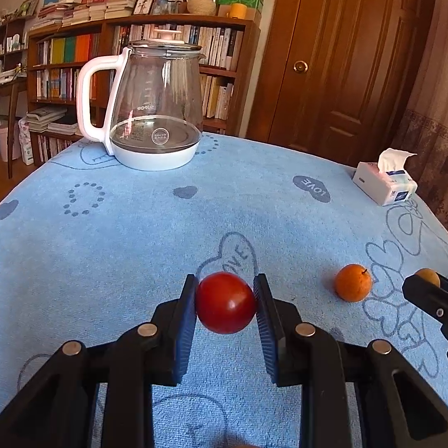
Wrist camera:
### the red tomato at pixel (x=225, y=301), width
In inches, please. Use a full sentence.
To fit around the red tomato at pixel (x=225, y=301), the fingers should spread 1.0 inches.

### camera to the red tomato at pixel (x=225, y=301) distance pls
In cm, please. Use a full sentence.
The red tomato at pixel (x=225, y=301) has a depth from the camera of 10.2 centimeters.

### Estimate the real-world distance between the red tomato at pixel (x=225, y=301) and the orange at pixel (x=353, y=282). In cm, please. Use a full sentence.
The segment joining the red tomato at pixel (x=225, y=301) and the orange at pixel (x=353, y=282) has a length of 17.4 centimeters.

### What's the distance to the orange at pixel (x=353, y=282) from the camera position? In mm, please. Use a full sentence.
The orange at pixel (x=353, y=282) has a depth from the camera of 220 millimeters.

